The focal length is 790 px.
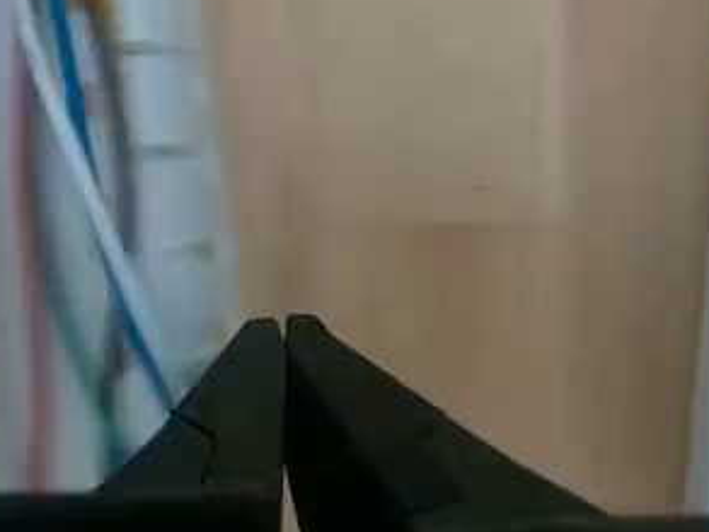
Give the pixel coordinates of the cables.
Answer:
[68, 134]

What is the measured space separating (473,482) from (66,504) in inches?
1.50

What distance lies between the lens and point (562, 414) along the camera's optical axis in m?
0.151

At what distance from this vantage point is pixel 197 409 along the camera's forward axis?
74 millimetres

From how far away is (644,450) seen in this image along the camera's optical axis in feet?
0.498

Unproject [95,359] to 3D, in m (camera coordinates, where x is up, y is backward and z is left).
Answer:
(-0.019, -0.151, 0.052)

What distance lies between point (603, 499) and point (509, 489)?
9.5 cm

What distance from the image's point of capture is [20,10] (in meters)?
0.146

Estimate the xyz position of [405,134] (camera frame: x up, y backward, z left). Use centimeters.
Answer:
(2.5, -14.9, -0.9)

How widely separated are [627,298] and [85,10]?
0.114 metres

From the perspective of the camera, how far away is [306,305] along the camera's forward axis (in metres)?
0.150

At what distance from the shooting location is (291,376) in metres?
0.087

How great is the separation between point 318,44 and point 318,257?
4.0 centimetres

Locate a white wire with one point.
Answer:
(129,288)

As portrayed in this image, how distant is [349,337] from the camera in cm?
15.0

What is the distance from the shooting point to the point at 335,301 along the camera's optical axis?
15.0 centimetres
